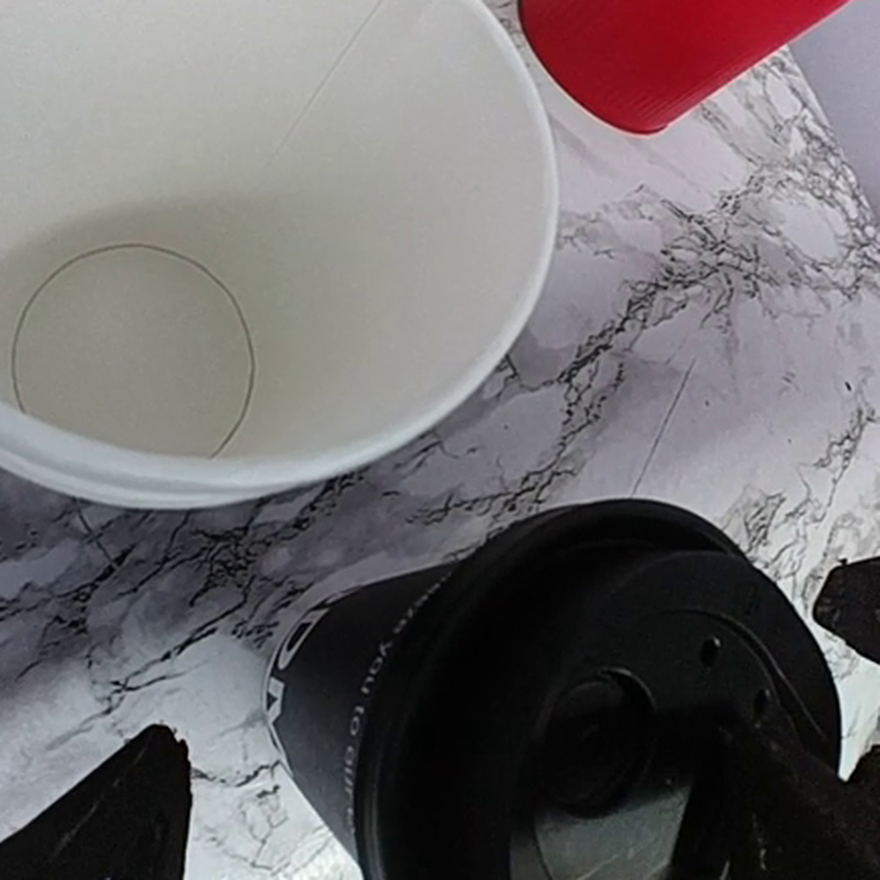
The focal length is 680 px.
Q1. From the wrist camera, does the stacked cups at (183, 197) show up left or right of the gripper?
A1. Left

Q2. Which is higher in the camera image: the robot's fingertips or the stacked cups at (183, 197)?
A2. The stacked cups at (183, 197)

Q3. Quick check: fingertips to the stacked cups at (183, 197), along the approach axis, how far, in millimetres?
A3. About 88 millimetres

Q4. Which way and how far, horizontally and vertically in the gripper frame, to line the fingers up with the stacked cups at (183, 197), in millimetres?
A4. Left 61 millimetres / up 72 millimetres

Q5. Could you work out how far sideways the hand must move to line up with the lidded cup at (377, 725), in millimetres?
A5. Left 10 millimetres

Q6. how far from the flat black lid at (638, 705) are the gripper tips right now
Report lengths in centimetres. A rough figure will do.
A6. About 3 centimetres

